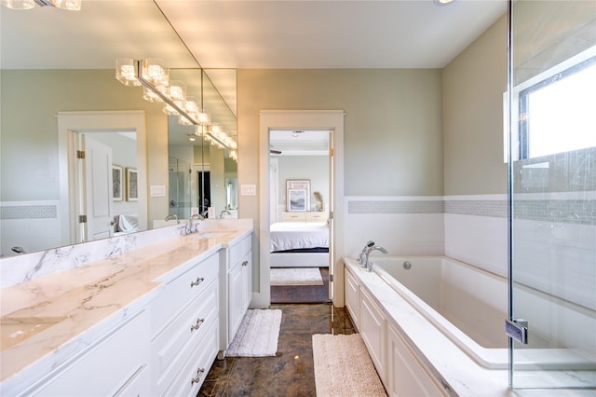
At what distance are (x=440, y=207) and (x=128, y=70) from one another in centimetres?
302

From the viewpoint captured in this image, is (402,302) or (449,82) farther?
(449,82)

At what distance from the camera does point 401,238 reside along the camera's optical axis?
2.64m

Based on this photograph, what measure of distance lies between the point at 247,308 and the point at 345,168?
5.83 ft

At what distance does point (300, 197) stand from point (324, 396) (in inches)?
211

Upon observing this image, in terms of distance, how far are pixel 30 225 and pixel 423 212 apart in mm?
3005

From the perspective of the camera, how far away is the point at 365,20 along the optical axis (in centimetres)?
190

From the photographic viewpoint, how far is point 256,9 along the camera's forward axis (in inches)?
70.5

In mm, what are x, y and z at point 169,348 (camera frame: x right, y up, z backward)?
(-576, -673, -1062)

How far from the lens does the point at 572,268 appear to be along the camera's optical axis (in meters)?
1.18

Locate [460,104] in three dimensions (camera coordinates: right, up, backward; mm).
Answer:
(1619, 932, -2350)

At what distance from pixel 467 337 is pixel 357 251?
1514 millimetres

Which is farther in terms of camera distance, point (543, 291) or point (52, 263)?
point (543, 291)

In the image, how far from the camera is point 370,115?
103 inches

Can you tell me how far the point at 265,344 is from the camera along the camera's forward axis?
1.94m

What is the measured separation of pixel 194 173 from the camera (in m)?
2.36

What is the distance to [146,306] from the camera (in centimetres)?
82

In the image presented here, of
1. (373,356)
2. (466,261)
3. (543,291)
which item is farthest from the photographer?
(466,261)

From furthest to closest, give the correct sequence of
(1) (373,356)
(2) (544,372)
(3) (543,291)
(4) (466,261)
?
(4) (466,261) → (1) (373,356) → (3) (543,291) → (2) (544,372)

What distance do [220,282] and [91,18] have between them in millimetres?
1715

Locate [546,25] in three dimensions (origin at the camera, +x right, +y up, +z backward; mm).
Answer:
(1348, 938, -1281)

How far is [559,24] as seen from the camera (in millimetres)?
1255

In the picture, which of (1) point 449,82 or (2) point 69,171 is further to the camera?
(1) point 449,82
